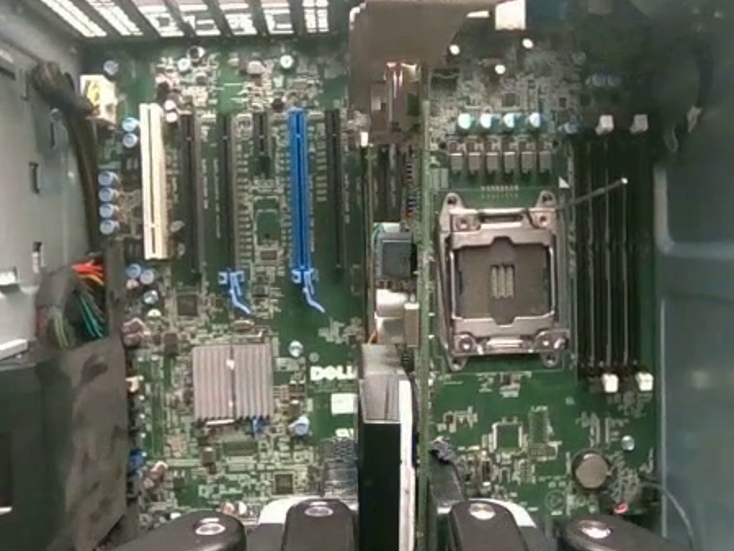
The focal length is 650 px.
> Camera-wise, the motherboard at column 525, row 434 or the gpu at column 384, row 448, which is closer? Reply in plain English.
The closer one is the gpu.
> How far from the camera would you say pixel column 239, row 80 is? Reply in plain English.
Somewhere near 36.7 centimetres.
> Please report the distance between the lens and pixel column 172, row 283. Reply in plain English.
I'd say 36.9 centimetres.
> What is the true 3D distance from the motherboard at column 525, row 434 to the gpu at column 384, row 448? Reply in plain English.
Best guess: 28.1 centimetres.
> need distance pixel column 154, row 324 to pixel column 667, row 7
Reply in plain English.
I get 32.1 centimetres.
